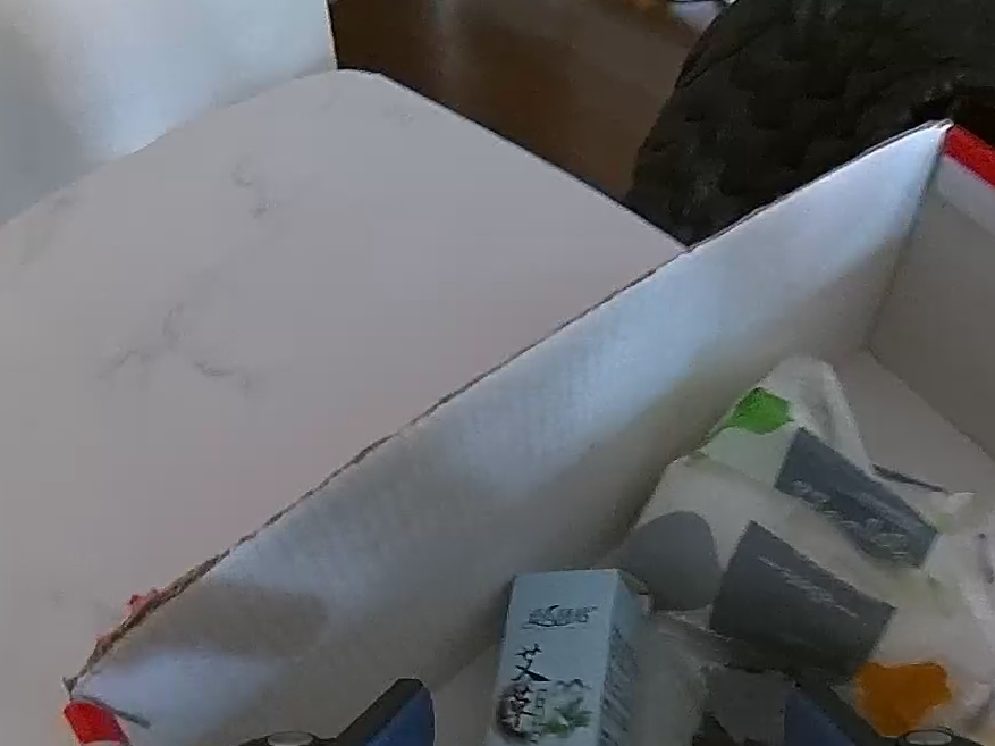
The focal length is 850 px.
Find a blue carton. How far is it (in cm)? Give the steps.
Pixel: (557, 702)
Edge pixels: (495, 697), (634, 717)
Apparent size = sqrt((634 - 495)**2 + (717 - 697)**2) = 140 px
Physical size ~ 3.6 cm
Distance = focal length * physical size / apparent size = 850 * 3.6 / 140 = 21.9 cm
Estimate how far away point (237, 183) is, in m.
0.37
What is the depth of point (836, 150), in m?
0.54
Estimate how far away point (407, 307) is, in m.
0.33
